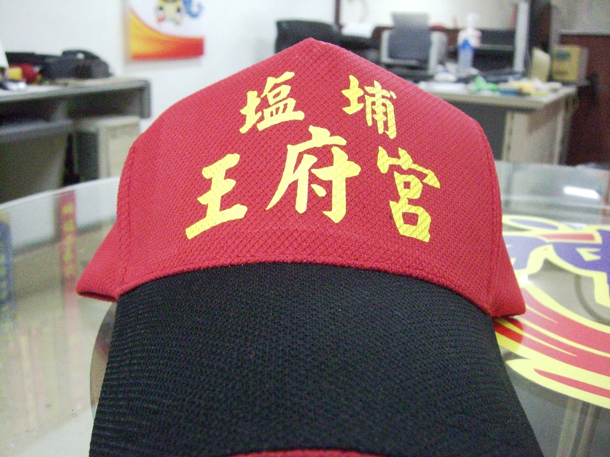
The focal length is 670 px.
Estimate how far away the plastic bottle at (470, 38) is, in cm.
332.7
